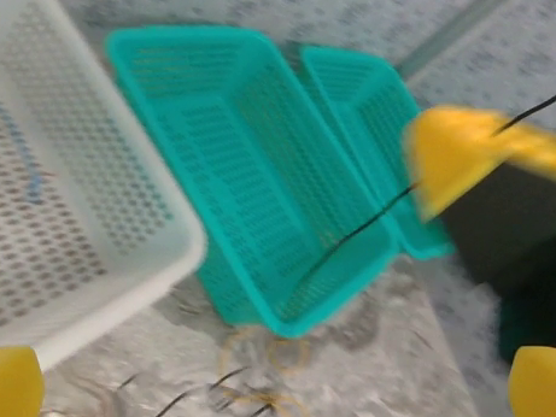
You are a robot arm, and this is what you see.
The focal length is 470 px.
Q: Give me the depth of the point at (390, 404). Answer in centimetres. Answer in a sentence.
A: Seen from the camera, the point at (390, 404) lies at a depth of 61.1 cm.
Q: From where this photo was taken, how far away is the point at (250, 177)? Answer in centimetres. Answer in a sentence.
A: The camera's distance to the point at (250, 177) comes out to 63.7 cm.
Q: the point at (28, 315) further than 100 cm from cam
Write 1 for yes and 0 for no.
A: 0
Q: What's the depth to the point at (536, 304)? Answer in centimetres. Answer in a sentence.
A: From where the picture was taken, the point at (536, 304) is about 17.8 cm away.
